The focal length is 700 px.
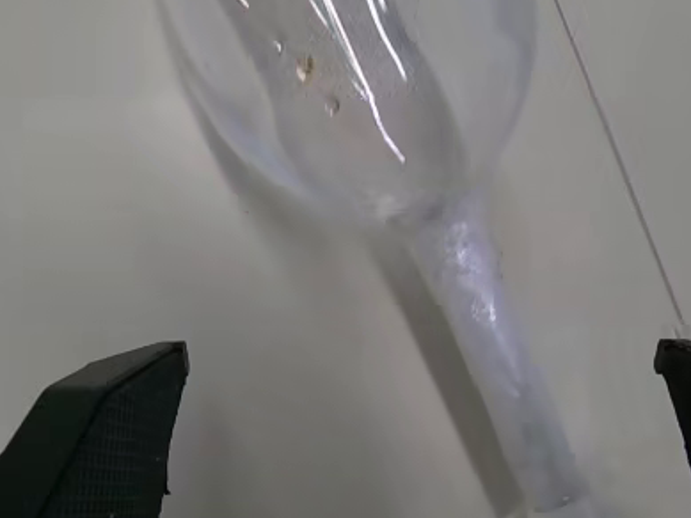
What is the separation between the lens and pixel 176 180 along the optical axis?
0.522 ft

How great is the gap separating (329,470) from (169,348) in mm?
76

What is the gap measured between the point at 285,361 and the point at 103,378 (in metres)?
0.083

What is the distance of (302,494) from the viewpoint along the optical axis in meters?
0.156

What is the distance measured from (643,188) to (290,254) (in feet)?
0.408

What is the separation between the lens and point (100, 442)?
2.78 inches

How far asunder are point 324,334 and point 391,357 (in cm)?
1.9

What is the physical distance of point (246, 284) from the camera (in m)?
0.161

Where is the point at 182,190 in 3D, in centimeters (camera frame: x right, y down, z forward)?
(-3.7, -1.5, 15.9)

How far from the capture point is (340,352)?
0.552ft

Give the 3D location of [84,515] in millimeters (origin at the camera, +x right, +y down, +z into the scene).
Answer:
(-25, 24, 66)

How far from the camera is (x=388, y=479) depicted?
0.168 meters

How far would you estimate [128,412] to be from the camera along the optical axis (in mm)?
79

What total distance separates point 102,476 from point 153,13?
12.1cm

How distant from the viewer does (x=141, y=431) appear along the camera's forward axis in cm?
8.3

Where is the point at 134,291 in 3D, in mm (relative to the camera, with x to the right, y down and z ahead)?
(-45, 7, 150)

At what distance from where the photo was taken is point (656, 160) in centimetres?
22.9
